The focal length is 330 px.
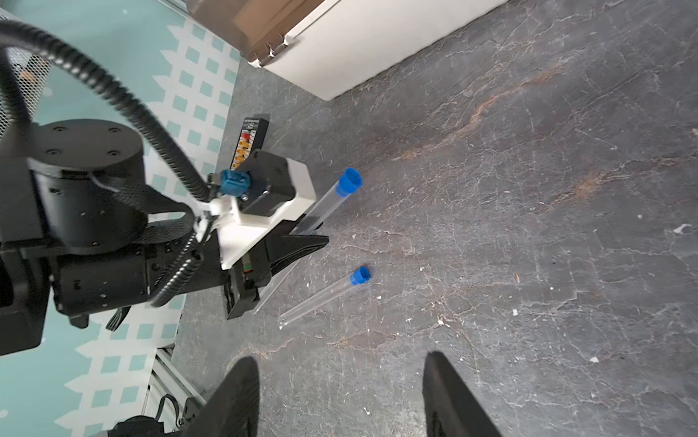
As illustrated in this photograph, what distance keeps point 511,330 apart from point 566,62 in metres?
0.21

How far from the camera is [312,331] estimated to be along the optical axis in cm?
41.8

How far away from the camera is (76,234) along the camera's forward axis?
0.677 ft

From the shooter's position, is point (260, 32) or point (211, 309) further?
point (211, 309)

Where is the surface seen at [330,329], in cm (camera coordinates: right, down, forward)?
(-2.3, 12.2, 39.8)

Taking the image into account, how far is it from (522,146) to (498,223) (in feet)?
0.22

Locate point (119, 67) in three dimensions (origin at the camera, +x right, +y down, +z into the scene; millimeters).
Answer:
(-485, -297, 652)

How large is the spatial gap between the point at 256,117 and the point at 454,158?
44.9cm

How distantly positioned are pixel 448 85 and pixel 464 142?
0.226ft

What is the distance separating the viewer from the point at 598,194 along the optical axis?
9.72 inches

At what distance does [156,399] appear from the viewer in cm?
68.5

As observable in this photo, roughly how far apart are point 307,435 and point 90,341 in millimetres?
533

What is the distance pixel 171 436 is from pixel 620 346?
0.54m

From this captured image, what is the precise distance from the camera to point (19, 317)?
0.21m

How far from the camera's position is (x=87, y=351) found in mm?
643

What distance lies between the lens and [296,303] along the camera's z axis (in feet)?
1.47

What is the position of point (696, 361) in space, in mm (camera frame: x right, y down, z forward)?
(201, 76, 203)

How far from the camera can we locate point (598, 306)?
0.24 m

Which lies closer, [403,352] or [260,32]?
[403,352]

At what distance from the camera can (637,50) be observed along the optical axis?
0.805 feet

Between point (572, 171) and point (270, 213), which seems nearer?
point (270, 213)

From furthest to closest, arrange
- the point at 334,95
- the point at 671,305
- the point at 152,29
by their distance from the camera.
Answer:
the point at 152,29, the point at 334,95, the point at 671,305

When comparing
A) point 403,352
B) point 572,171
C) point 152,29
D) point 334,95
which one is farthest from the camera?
point 152,29
